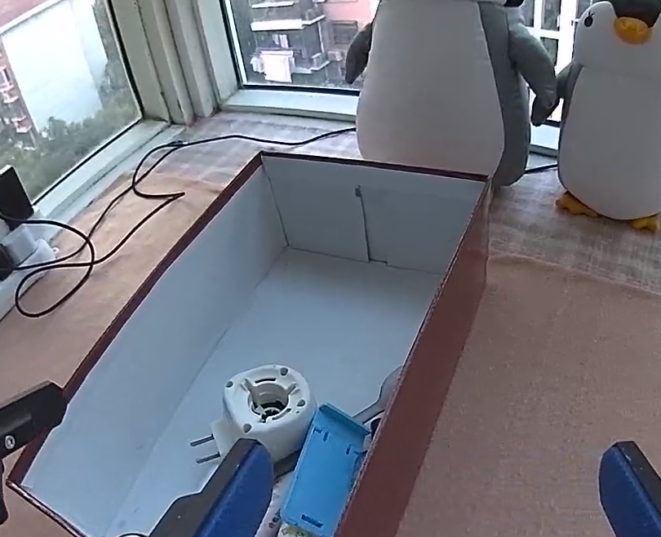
How far into the scene is the spot at pixel <78, 117>, counting from the camera? I need it in centimetres. Return JSON. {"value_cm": 64.3}
Judging from the image, how far is the spot at pixel <526, 82> from the spot at pixel <456, 214>? I need it in centimetres. Return JSON. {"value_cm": 16.9}
What distance separates the spot at pixel <304, 189> from the camera? I need it in centimetres. Return JSON. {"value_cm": 41.3}
How far is the spot at pixel <168, 376> from where the picture was taken? I need it in centimetres. Return JSON. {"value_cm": 35.2}
